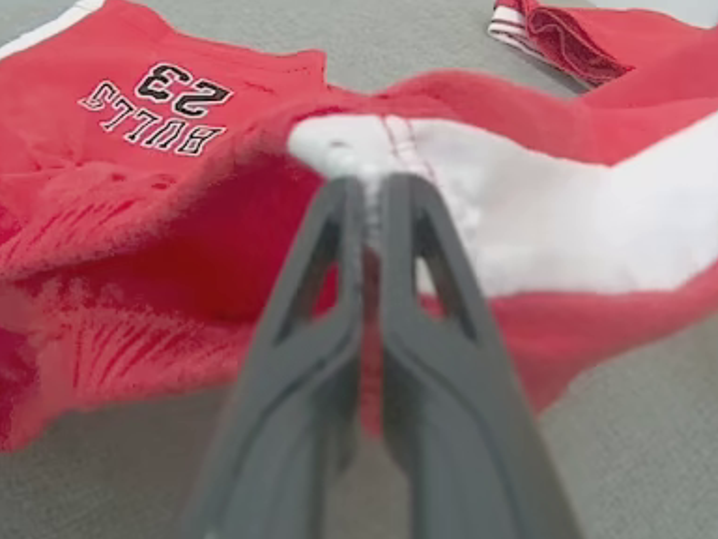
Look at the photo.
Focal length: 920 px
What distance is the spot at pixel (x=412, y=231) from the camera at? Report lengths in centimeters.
9.6 centimeters

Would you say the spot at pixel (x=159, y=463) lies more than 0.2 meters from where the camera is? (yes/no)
Yes

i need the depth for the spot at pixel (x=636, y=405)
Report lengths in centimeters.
35.6 centimeters

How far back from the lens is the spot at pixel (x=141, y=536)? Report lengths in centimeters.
25.9 centimeters

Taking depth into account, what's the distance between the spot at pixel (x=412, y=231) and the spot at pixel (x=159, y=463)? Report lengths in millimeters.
201 millimeters

